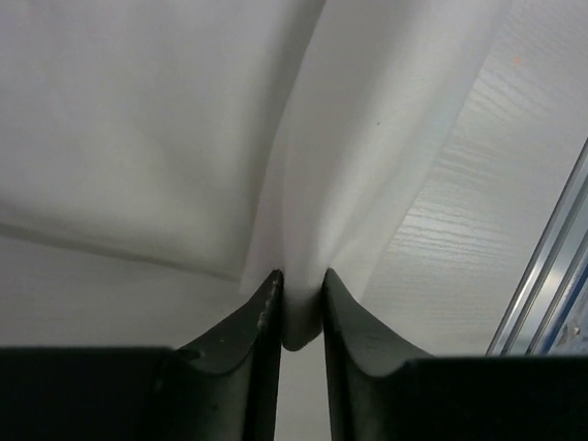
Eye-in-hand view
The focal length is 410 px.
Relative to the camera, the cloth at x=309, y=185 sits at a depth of 14 centimeters.
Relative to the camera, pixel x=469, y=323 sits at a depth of 24 centimeters.
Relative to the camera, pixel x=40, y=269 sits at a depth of 13 centimeters.
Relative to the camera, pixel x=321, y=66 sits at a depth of 14 centimeters.
